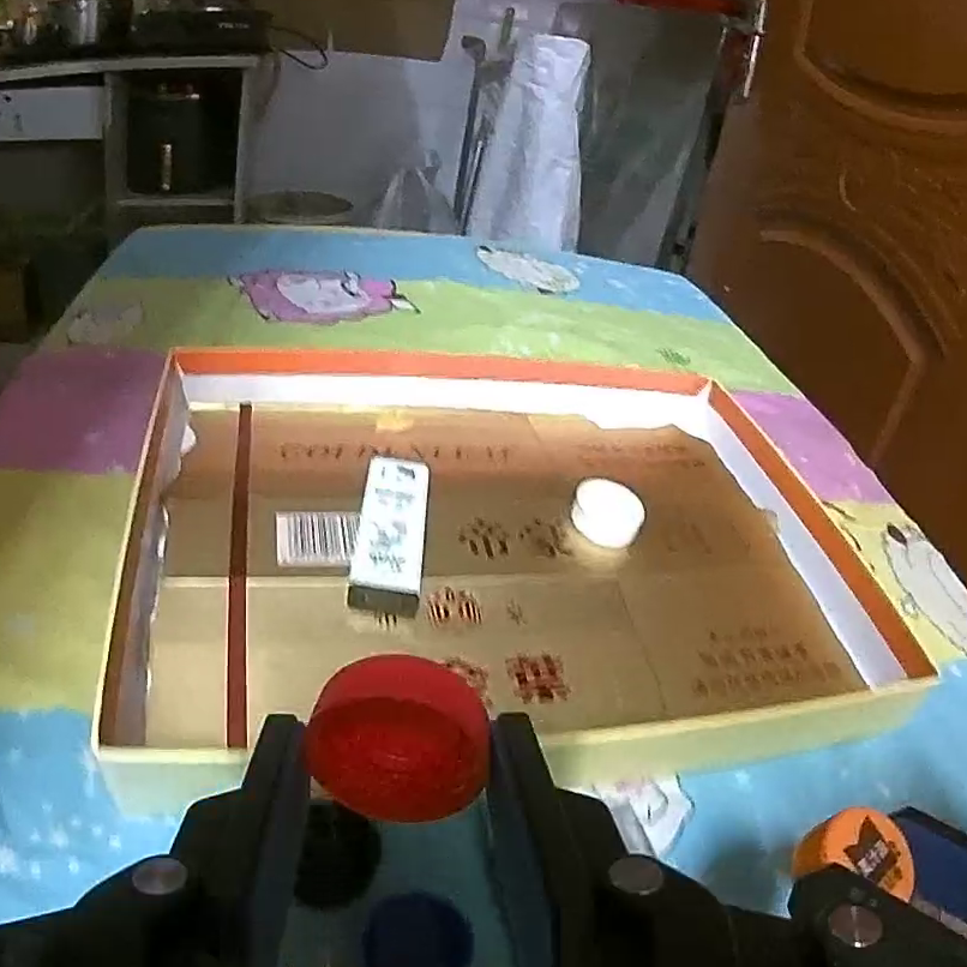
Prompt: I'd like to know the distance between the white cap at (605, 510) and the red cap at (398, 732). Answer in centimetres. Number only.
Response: 21.6

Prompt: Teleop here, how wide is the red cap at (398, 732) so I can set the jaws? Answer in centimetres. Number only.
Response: 2.9

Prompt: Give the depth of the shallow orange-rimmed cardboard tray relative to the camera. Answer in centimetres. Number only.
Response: 27.9

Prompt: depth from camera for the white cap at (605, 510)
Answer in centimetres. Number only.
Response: 30.4

